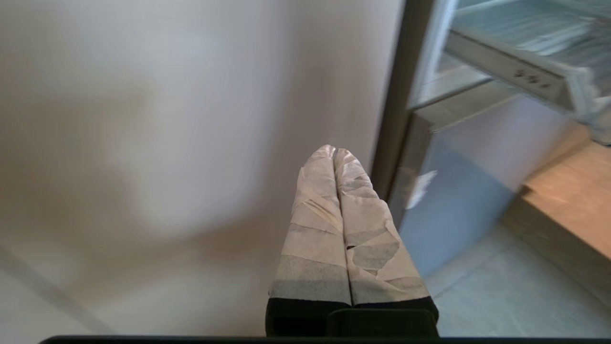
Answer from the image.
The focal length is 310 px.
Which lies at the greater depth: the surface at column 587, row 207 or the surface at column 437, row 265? the surface at column 587, row 207
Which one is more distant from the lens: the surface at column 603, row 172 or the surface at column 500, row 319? the surface at column 603, row 172
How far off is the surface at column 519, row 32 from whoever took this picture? approx. 1.9ft
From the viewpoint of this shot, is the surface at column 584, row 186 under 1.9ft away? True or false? false
